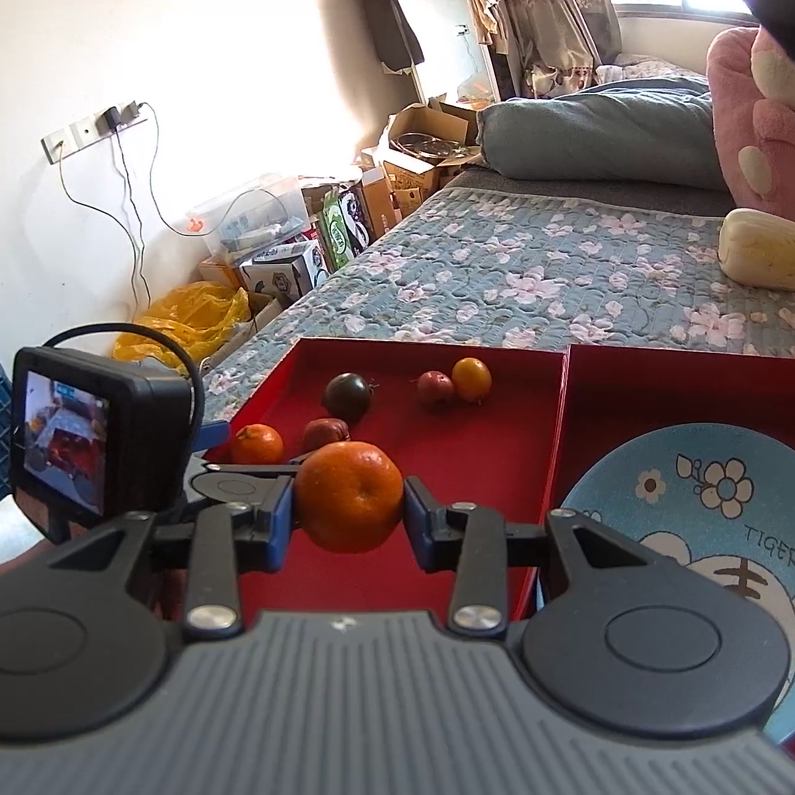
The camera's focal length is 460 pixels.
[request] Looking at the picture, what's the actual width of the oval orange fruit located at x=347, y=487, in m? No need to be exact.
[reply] approximately 0.03 metres
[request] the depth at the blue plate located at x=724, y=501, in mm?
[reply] approximately 198 millimetres
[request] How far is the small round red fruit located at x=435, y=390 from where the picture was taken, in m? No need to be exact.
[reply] approximately 0.34 metres
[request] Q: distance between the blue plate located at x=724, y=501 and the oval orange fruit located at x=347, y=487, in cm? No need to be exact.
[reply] approximately 25 centimetres
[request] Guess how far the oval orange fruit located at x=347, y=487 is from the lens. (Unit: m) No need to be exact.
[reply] approximately 0.12 metres
